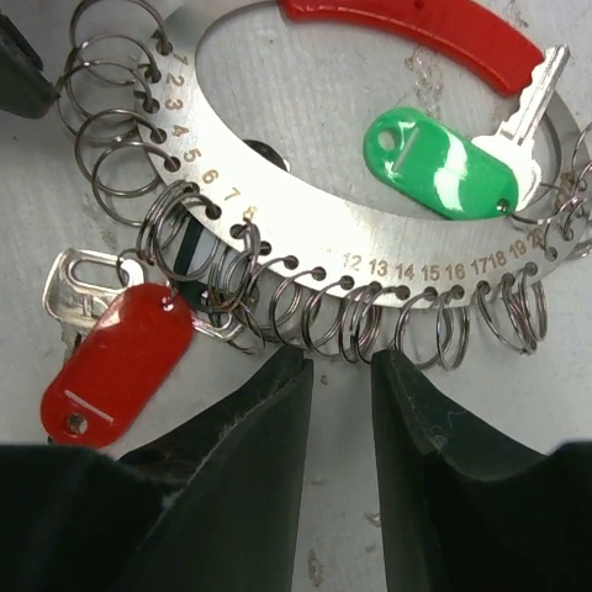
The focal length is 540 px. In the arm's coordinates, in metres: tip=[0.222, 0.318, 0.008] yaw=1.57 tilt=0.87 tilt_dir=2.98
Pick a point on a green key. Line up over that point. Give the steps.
Green key: pixel (421, 157)
Spot straight below the gripper: (336, 358)
Error right in the picture ≈ 0.024 m
Error up in the picture ≈ 0.057 m
Picture right, in the arm's axes = (cos(yaw), sin(yaw)) = (cos(1.57), sin(1.57)) = (0.001, 1.000)
Picture up, in the arm's axes = (-sin(yaw), cos(yaw)) = (-1.000, 0.001)
Move = error right × picture right + error up × picture up = 0.024 × (0.001, 1.000) + 0.057 × (-1.000, 0.001) = (-0.057, 0.024) m
Target = tip + move = (0.222, 0.318) + (-0.057, 0.024) = (0.165, 0.342) m
Length of the move = √((-0.057)² + 0.024²) = 0.062 m
Already lined up (within 0.02 m)? 0.062 ≥ 0.02, so no
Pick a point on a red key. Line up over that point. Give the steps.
Red key: pixel (120, 366)
Spot straight below the gripper: (336, 358)
Error right in the picture ≈ -0.058 m
Error up in the picture ≈ -0.001 m
Picture right, in the arm's axes = (cos(yaw), sin(yaw)) = (cos(1.57), sin(1.57)) = (0.001, 1.000)
Picture up, in the arm's axes = (-sin(yaw), cos(yaw)) = (-1.000, 0.001)
Move = error right × picture right + error up × picture up = -0.058 × (0.001, 1.000) + (-0.001) × (-1.000, 0.001) = (0.001, -0.058) m
Target = tip + move = (0.222, 0.318) + (0.001, -0.058) = (0.223, 0.260) m
Length of the move = √(0.001² + (-0.058)²) = 0.058 m
Already lined up (within 0.02 m)? 0.058 ≥ 0.02, so no
